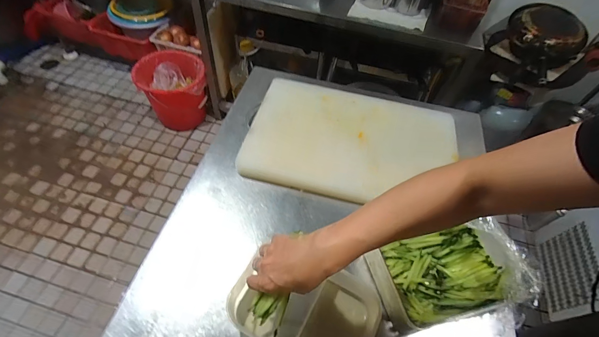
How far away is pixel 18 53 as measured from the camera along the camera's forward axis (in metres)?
1.823

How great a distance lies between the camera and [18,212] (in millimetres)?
1269

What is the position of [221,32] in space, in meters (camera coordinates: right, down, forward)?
(-0.366, -0.634, 1.414)

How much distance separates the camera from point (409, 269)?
48.3 cm

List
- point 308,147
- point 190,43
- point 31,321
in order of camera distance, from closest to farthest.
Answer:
1. point 308,147
2. point 31,321
3. point 190,43

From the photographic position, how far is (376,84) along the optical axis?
155.5 cm

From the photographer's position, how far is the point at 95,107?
1.664m

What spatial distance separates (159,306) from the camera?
1.487 ft

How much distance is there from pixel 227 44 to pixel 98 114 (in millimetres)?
821

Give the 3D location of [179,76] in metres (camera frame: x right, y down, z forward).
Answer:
(-0.610, -0.469, 1.542)

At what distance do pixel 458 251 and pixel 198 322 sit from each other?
0.427 metres

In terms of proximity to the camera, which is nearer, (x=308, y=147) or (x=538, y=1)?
(x=308, y=147)

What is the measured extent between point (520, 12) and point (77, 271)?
1895 mm

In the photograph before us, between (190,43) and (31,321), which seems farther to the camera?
(190,43)

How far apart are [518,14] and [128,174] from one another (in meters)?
1.717

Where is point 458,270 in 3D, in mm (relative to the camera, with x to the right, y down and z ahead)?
(261, 168, 496)

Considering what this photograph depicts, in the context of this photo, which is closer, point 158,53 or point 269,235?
point 269,235

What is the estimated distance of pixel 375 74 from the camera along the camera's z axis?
4.913 ft

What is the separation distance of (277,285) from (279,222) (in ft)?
0.695

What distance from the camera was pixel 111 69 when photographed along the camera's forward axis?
1.891 m

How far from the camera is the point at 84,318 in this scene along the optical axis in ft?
3.531

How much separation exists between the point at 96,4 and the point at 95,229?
4.622ft

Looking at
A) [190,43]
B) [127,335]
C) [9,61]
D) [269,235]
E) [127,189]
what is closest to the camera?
[127,335]
